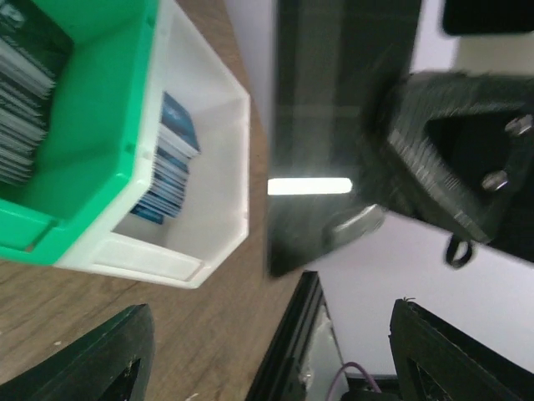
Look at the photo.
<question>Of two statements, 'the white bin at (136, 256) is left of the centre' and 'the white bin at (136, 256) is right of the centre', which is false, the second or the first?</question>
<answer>the second</answer>
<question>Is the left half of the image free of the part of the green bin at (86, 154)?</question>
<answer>no</answer>
